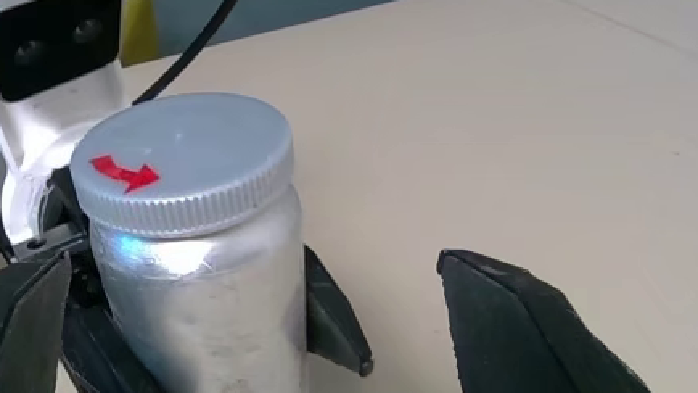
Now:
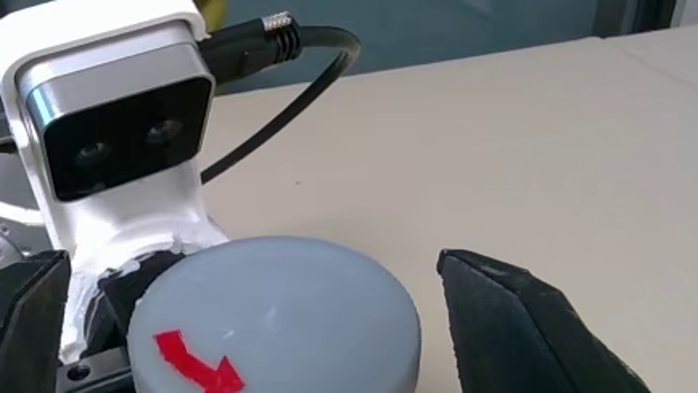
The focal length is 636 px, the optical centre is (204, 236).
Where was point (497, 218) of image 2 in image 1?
[420, 138]
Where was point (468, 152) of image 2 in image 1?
[393, 84]
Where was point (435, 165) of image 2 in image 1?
[362, 98]
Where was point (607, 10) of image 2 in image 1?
out of view
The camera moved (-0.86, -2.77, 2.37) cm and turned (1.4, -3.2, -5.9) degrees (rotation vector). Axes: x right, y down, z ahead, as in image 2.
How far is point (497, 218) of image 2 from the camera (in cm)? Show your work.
Match in image 1: (420, 138)
Lens distortion: small
Corrected for the turn = (420, 138) rotated by (-1.4, 3.2, 5.9) degrees = (468, 177)
Shift in y = 177 - 218 = -41 px
Pixels from centre = 177 - 236 = -59 px
Depth = (focal length * move down - pixels from centre * move ahead) / shift = (636 * (-2.77) - (-59) * 2.37) / (-41) = (-1761.72 - (-139.83)) / (-41) = -1621.89 / (-41) = 39.6 cm
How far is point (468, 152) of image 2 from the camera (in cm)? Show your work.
Match in image 1: (393, 84)
Lens distortion: small
Corrected for the turn = (393, 84) rotated by (-1.4, 3.2, 5.9) degrees = (445, 120)
Shift in y = 120 - 152 = -32 px
Pixels from centre = 120 - 236 = -116 px
Depth = (focal length * move down - pixels from centre * move ahead) / shift = (636 * (-2.77) - (-116) * 2.37) / (-32) = (-1761.72 - (-274.92)) / (-32) = -1486.8 / (-32) = 46.5 cm
